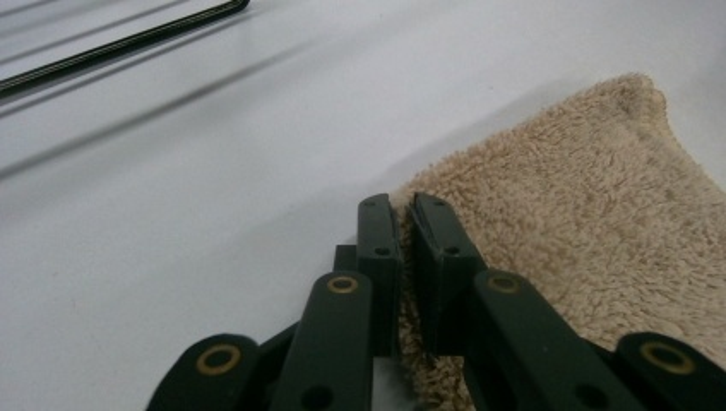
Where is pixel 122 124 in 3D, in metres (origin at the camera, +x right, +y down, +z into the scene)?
(-0.076, -0.026, 0.116)

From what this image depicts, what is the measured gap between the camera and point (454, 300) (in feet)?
0.236

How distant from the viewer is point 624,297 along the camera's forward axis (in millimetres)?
94

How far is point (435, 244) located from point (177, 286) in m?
0.072

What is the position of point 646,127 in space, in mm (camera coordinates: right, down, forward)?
(90, -25, 117)

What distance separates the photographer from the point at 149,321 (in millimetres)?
98

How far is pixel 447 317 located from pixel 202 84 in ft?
0.356

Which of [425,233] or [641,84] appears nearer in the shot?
[425,233]

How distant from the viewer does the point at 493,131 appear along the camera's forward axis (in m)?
0.138

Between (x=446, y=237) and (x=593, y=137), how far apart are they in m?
0.067

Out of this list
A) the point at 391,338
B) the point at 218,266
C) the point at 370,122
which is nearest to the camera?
the point at 391,338

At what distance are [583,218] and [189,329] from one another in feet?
0.359

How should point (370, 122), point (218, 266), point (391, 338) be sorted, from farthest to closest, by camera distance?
point (370, 122) → point (218, 266) → point (391, 338)

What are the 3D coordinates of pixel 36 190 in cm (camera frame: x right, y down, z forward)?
(-9.3, -0.4, 10.5)

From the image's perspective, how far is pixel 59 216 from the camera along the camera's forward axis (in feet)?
0.338

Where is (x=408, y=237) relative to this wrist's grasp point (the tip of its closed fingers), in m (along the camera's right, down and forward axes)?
(0.002, 0.000, -0.021)

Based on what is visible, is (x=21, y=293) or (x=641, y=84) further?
(x=641, y=84)

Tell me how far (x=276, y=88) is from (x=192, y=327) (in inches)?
3.20

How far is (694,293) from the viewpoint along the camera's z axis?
9.6 cm

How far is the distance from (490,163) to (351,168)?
0.044m

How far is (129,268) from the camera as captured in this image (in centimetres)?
10.1

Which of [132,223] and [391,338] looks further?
[132,223]

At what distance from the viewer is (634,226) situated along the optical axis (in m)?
0.100

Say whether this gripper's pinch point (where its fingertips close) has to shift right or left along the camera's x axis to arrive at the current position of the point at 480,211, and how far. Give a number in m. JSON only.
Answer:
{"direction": "right", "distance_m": 0.021}

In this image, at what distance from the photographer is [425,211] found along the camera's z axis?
0.285 feet

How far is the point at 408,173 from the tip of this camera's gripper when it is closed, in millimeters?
23

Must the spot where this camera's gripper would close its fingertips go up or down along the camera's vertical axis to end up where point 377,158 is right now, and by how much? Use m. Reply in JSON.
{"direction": "up", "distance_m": 0.024}
